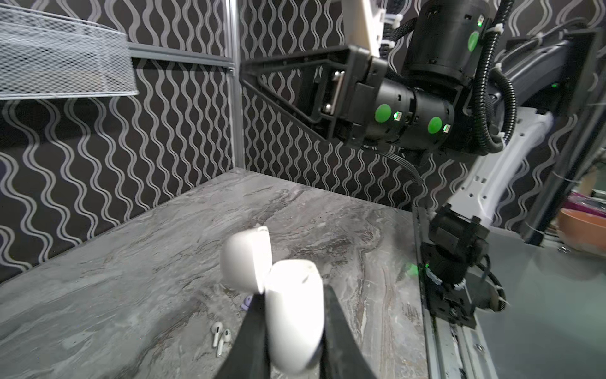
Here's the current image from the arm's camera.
**Question:** what depth is the surface at (130, 346) at
Report lengths in cm.
**Answer:** The surface at (130, 346) lies at roughly 31.1 cm from the camera.

**Question:** What's the depth of the surface at (435, 170) in this frame? Report lengths in cm.
**Answer:** Relative to the camera, the surface at (435, 170) sits at a depth of 65.9 cm.

**Question:** How distant is the surface at (87, 163) from the surface at (540, 274)? Report lengths in cm.
**Answer:** The surface at (87, 163) lies at a distance from the surface at (540, 274) of about 107.4 cm.

**Question:** What's the range from the camera to the surface at (48, 249)? Report lengths in cm.
**Answer:** The depth of the surface at (48, 249) is 46.3 cm.

